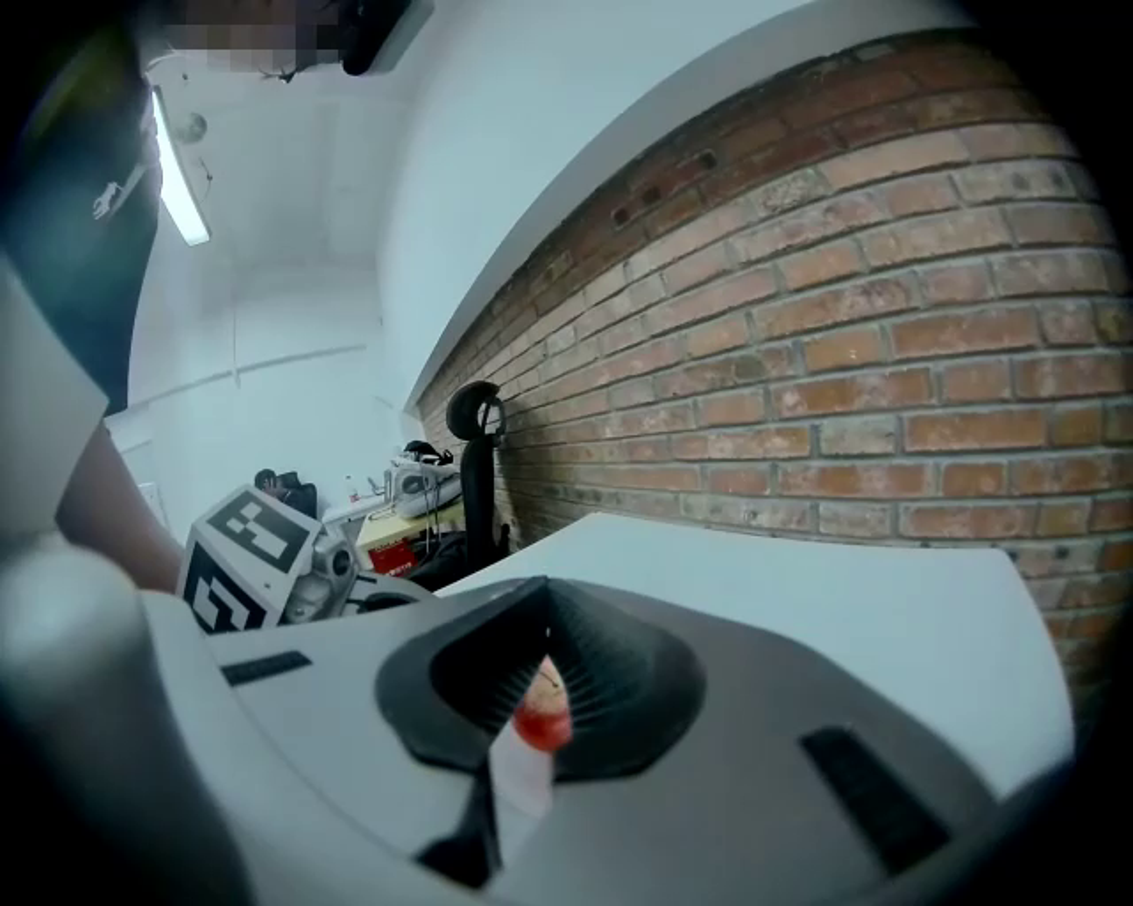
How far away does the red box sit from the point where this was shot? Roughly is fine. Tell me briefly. I'd estimate 65 inches.
